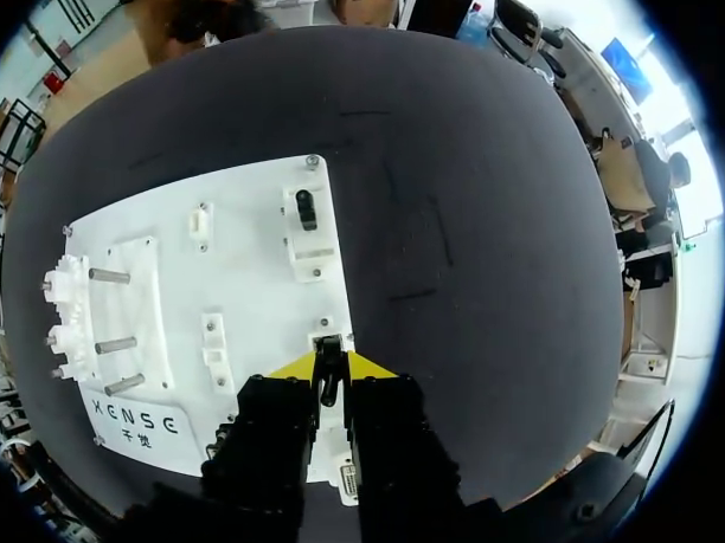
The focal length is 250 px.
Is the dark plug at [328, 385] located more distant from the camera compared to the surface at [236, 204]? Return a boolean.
False
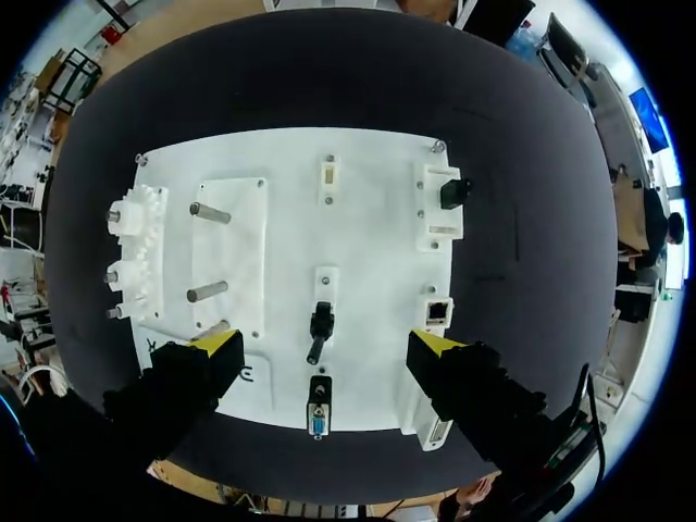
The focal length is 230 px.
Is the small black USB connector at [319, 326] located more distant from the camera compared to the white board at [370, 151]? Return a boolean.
False
